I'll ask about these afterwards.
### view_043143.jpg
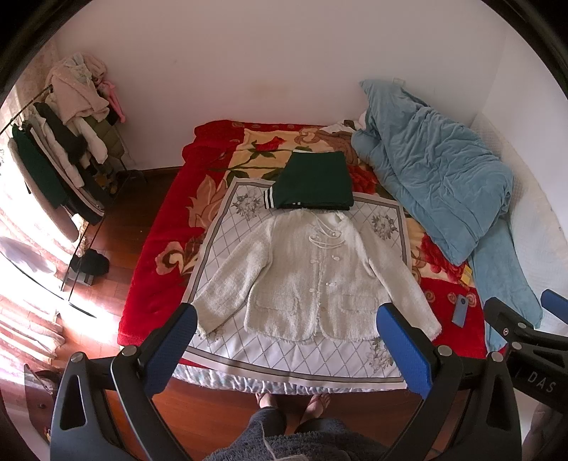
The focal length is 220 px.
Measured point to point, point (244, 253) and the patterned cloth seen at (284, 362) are 16.6 in apart.
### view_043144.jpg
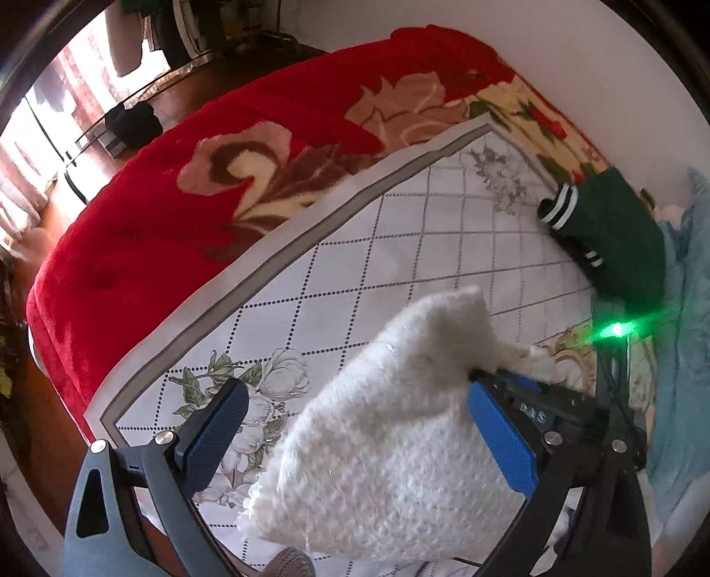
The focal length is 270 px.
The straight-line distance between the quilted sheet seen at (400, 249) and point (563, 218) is 11.8 in.
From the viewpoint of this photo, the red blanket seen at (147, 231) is 9.9 in away.
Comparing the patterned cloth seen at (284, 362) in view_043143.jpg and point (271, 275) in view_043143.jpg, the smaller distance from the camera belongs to the patterned cloth seen at (284, 362) in view_043143.jpg.
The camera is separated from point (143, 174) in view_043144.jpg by 10.0 in.
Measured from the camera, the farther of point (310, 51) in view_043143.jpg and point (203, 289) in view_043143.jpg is point (310, 51) in view_043143.jpg.
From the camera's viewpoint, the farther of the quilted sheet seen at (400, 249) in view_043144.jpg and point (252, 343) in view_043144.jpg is the quilted sheet seen at (400, 249) in view_043144.jpg.
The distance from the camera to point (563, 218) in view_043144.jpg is 13.6 in.
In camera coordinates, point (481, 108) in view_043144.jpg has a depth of 18.4 in.
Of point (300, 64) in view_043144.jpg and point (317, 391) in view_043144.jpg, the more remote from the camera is point (300, 64) in view_043144.jpg.
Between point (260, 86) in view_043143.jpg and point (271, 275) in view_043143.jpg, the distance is 46.5 in.
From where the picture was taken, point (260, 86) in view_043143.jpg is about 45.9 in away.
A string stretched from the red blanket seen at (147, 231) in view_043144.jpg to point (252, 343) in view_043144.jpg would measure 7.8 in.
